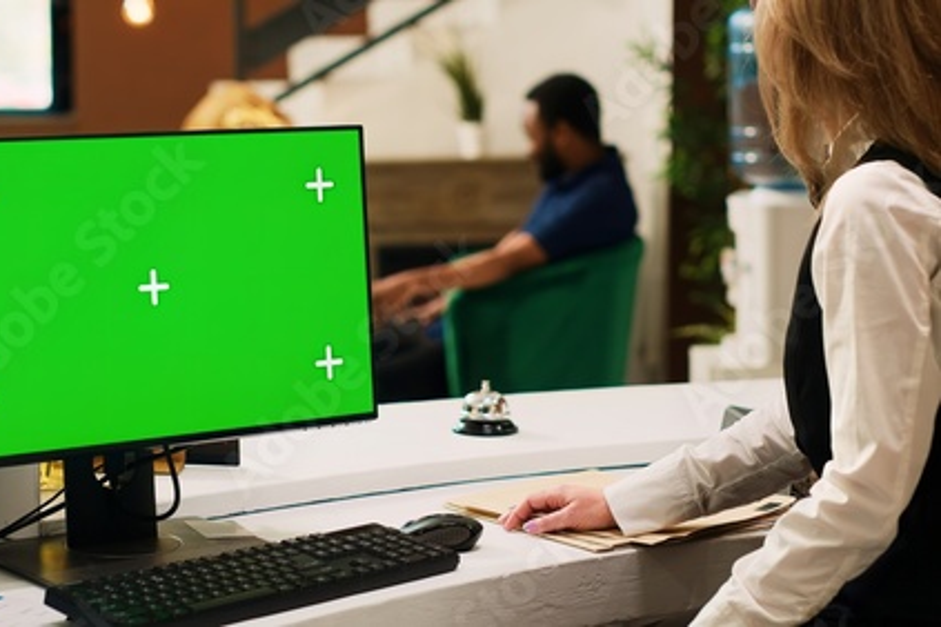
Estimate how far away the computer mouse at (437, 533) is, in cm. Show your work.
Opposite edges: (405, 522), (474, 547)
Actual size ≈ 8.0 cm
Size in the image = √((474 − 405)² + (547 − 522)²) = 73 px
Focal length ≈ 1810 px
Distance from the camera = focal length × actual size / size in the image = 1810 × 8.0 / 73 = 198.4 cm
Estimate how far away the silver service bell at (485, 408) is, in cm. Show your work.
Opposite edges: (453, 429), (517, 429)
Actual size ≈ 8.8 cm
Size in the image = 517 − 453 = 64 px
Distance from the camera = focal length × actual size / size in the image = 1810 × 8.8 / 64 = 248.9 cm
